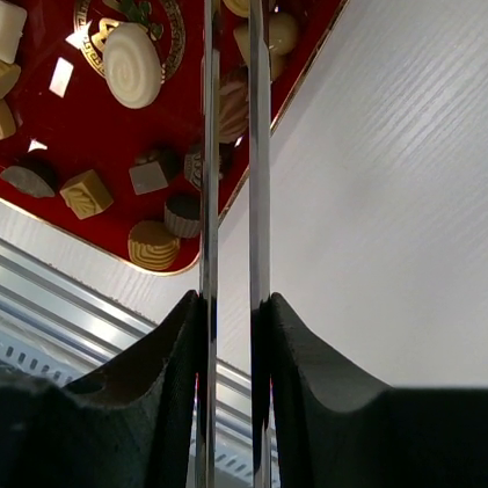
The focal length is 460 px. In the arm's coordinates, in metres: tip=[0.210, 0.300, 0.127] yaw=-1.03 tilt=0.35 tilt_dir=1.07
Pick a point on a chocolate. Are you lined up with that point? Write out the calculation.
Chocolate: pixel (154, 170)
Where the gripper would land: (275, 165)
Gap right in the image ≈ -0.058 m
Gap up in the image ≈ 0.002 m
Image right, in the arm's axes = (cos(yaw), sin(yaw)) = (cos(-1.03), sin(-1.03)) = (0.515, -0.857)
Image up, in the arm's axes = (-sin(yaw), cos(yaw)) = (0.857, 0.515)
Move = gap right × image right + gap up × image up = -0.058 × (0.515, -0.857) + 0.002 × (0.857, 0.515) = (-0.028, 0.051) m
New position = tip + move = (0.210, 0.300) + (-0.028, 0.051) = (0.182, 0.351) m
Distance to move = √((-0.028)² + 0.051²) = 0.058 m
Lined up (within 0.02 m)? 0.058 ≥ 0.02, so no
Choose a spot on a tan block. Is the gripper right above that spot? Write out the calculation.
Tan block: pixel (85, 194)
Where the gripper would land: (275, 165)
Gap right in the image ≈ -0.104 m
Gap up in the image ≈ -0.019 m
Image right, in the arm's axes = (cos(yaw), sin(yaw)) = (cos(-1.03), sin(-1.03)) = (0.515, -0.857)
Image up, in the arm's axes = (-sin(yaw), cos(yaw)) = (0.857, 0.515)
Move = gap right × image right + gap up × image up = -0.104 × (0.515, -0.857) + (-0.019) × (0.857, 0.515) = (-0.070, 0.079) m
New position = tip + move = (0.210, 0.300) + (-0.070, 0.079) = (0.140, 0.379) m
Distance to move = √((-0.070)² + 0.079²) = 0.106 m
Lined up (within 0.02 m)? 0.106 ≥ 0.02, so no
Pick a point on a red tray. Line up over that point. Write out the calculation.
Red tray: pixel (80, 130)
Where the gripper would land: (275, 165)
Gap right in the image ≈ -0.107 m
Gap up in the image ≈ 0.013 m
Image right, in the arm's axes = (cos(yaw), sin(yaw)) = (cos(-1.03), sin(-1.03)) = (0.515, -0.857)
Image up, in the arm's axes = (-sin(yaw), cos(yaw)) = (0.857, 0.515)
Move = gap right × image right + gap up × image up = -0.107 × (0.515, -0.857) + 0.013 × (0.857, 0.515) = (-0.044, 0.098) m
New position = tip + move = (0.210, 0.300) + (-0.044, 0.098) = (0.166, 0.398) m
Distance to move = √((-0.044)² + 0.098²) = 0.107 m
Lined up before the move (within 0.02 m)? 0.107 ≥ 0.02, so no
